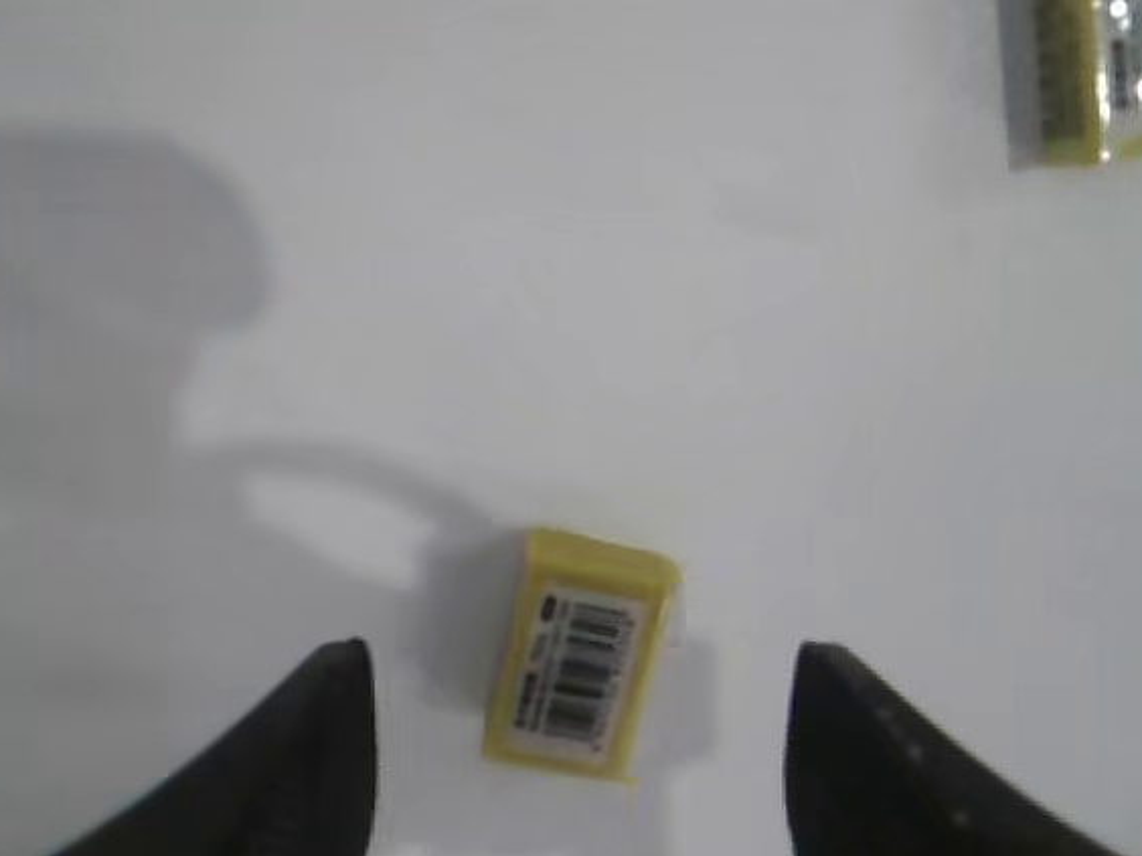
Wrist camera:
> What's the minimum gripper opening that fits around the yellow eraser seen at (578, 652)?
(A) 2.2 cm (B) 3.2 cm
A
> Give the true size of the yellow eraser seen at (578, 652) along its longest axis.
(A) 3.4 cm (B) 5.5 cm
A
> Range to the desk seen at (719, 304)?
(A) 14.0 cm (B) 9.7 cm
A
